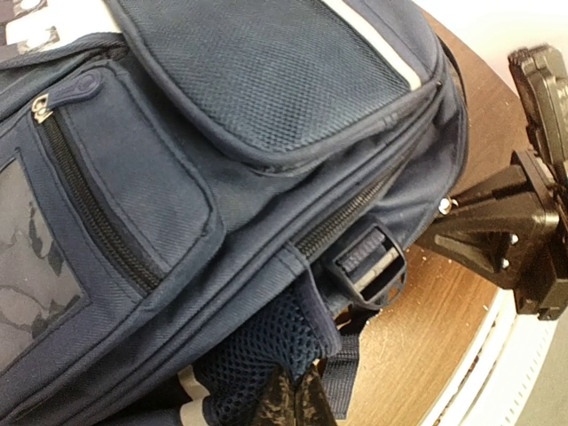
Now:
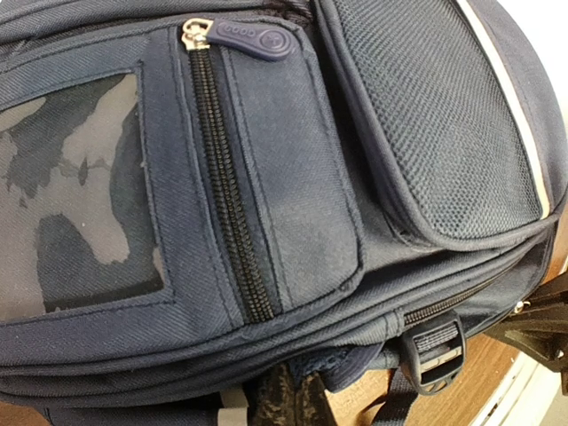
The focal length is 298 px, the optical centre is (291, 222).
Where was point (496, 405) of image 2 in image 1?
[475, 359]
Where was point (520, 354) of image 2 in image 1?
[494, 300]
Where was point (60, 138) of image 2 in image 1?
out of view
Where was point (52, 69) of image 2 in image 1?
out of view
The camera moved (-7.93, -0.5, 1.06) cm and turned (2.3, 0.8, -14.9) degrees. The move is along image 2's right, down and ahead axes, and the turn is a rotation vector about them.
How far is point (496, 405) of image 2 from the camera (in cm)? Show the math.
Match in image 1: (475, 359)
Lens distortion: too large to triangulate
Depth by eye ≈ 22.4 cm
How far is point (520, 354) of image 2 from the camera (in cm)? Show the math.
Match in image 1: (494, 300)
Lens distortion: too large to triangulate
Depth by eye ≈ 25.2 cm
